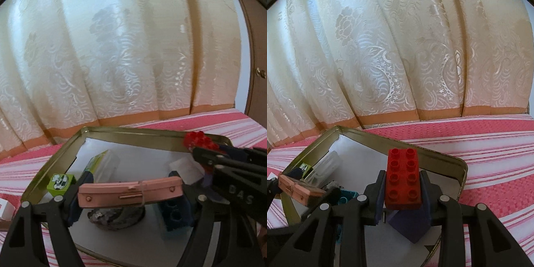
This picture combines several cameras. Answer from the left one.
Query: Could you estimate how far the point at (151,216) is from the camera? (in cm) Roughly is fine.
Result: Close to 13 cm.
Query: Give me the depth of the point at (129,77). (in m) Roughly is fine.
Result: 0.26 m, roughly.
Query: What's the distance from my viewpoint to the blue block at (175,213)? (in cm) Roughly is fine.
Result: 10 cm from the camera.
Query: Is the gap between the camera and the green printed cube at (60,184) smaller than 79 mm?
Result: nope
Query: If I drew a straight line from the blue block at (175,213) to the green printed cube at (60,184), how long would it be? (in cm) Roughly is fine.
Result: I get 15 cm.
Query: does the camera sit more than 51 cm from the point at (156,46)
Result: nope
